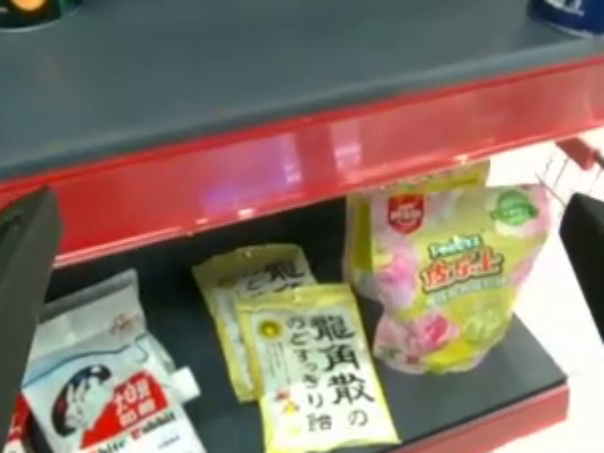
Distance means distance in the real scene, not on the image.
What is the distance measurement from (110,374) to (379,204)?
0.299 metres

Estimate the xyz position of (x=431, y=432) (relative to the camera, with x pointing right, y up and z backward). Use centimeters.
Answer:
(12.6, -20.3, -64.2)

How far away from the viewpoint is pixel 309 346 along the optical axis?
2.204 ft

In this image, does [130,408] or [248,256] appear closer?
[130,408]

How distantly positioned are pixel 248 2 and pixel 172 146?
139mm

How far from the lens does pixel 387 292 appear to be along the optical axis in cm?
62.7

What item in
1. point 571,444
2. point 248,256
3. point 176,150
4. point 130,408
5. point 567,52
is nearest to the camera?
point 176,150

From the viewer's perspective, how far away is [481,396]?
0.674m

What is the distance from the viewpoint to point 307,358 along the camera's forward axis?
66.1cm

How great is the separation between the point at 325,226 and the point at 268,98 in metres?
0.513

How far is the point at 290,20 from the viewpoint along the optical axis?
1.186 feet

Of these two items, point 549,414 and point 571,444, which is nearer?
point 549,414

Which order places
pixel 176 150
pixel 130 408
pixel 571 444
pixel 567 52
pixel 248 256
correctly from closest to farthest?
pixel 176 150, pixel 567 52, pixel 130 408, pixel 248 256, pixel 571 444

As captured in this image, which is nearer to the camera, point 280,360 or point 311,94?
point 311,94

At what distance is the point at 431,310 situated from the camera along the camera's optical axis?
63.5 centimetres

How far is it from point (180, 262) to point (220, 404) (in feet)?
0.605

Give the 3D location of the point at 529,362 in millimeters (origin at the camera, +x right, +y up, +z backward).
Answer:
(241, -146, -706)

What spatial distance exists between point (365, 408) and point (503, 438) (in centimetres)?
16.5

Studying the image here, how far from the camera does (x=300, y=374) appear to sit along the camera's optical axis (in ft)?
2.121

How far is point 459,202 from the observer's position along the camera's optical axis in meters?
0.609

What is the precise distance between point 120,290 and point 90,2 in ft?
1.149

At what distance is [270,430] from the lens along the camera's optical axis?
608 mm

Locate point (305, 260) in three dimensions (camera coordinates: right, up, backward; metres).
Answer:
(0.003, -0.042, -0.774)
